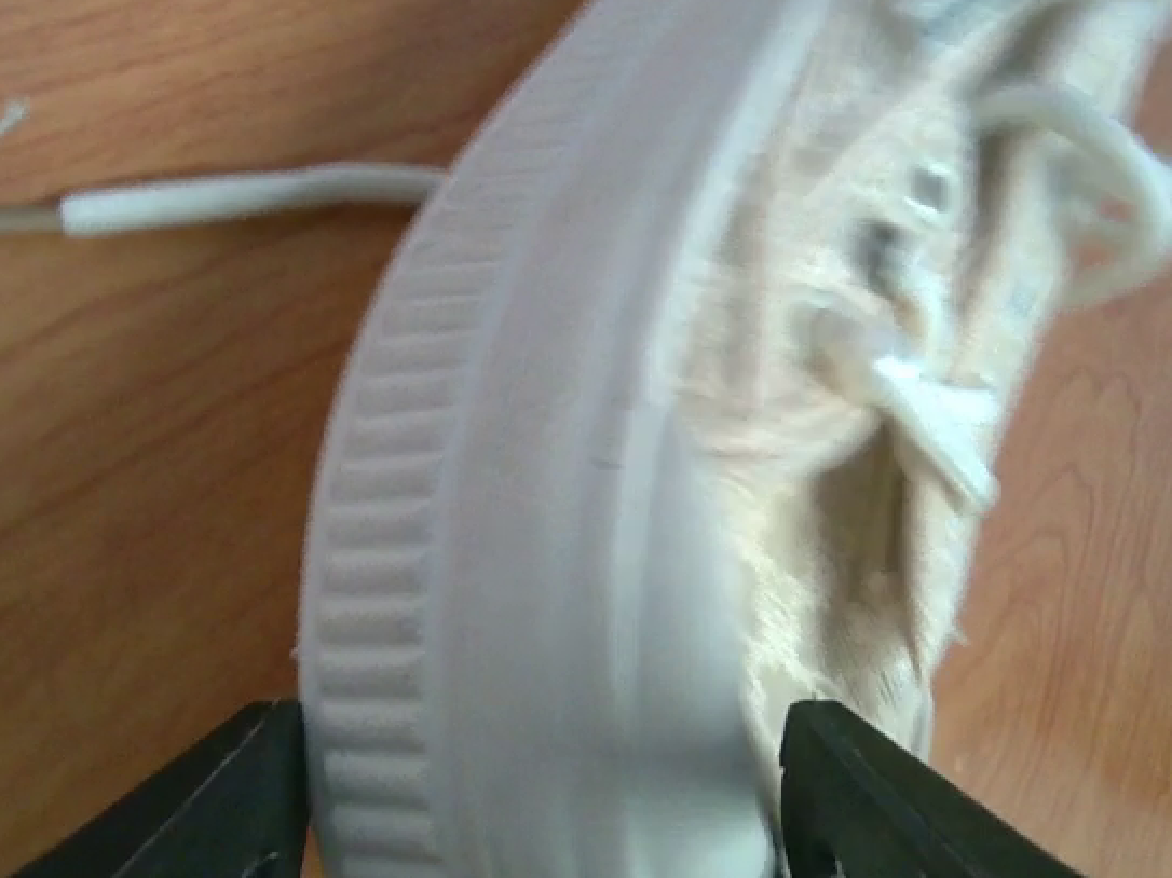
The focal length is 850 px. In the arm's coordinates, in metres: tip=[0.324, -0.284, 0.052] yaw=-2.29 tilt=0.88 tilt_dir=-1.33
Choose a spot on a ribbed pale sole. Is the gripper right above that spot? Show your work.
Ribbed pale sole: at (506, 577)
Going straight down, the gripper lands at: (546, 754)
Offset right in the picture ≈ -0.013 m
Offset up in the picture ≈ 0.018 m
Picture right, in the arm's axes = (cos(yaw), sin(yaw)) = (cos(-2.29), sin(-2.29)) = (-0.659, -0.752)
Picture up, in the arm's axes = (-sin(yaw), cos(yaw)) = (0.752, -0.659)
Move = offset right × picture right + offset up × picture up = -0.013 × (-0.659, -0.752) + 0.018 × (0.752, -0.659) = (0.022, -0.002) m
New position = tip + move = (0.324, -0.284) + (0.022, -0.002) = (0.346, -0.286) m
Length of the move = √(0.022² + (-0.002)²) = 0.022 m
Lined up (within 0.02 m)? 0.022 ≥ 0.02, so no
